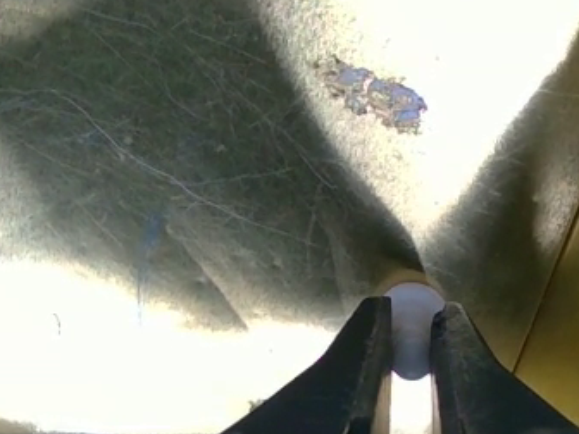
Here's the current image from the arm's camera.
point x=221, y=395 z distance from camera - 17.0 centimeters
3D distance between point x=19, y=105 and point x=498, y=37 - 9.2 centimeters
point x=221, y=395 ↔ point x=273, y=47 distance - 7.7 centimeters
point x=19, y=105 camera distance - 15.0 centimeters
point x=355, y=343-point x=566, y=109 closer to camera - point x=355, y=343
